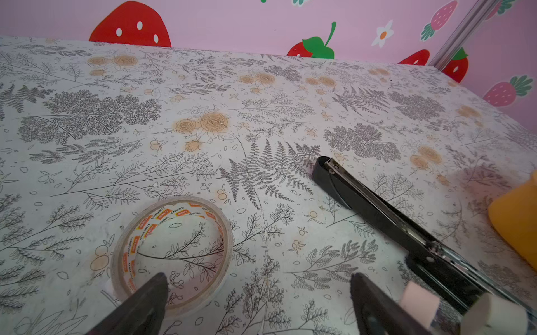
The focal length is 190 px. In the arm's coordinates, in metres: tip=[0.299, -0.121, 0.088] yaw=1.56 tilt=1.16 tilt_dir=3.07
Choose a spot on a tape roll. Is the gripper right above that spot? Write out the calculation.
Tape roll: at (176, 240)
Spot straight below the gripper: (245, 307)
Gap right in the picture ≈ -0.069 m
Gap up in the picture ≈ 0.050 m
Picture right, in the arm's axes = (cos(yaw), sin(yaw)) = (cos(1.56), sin(1.56)) = (0.011, 1.000)
Picture up, in the arm's axes = (-sin(yaw), cos(yaw)) = (-1.000, 0.011)
Move = gap right × picture right + gap up × picture up = -0.069 × (0.011, 1.000) + 0.050 × (-1.000, 0.011) = (-0.051, -0.068) m
New position = tip + move = (0.299, -0.121) + (-0.051, -0.068) = (0.248, -0.189) m
Length of the move = √((-0.051)² + (-0.068)²) = 0.085 m
Lined up (within 0.02 m)? 0.085 ≥ 0.02, so no
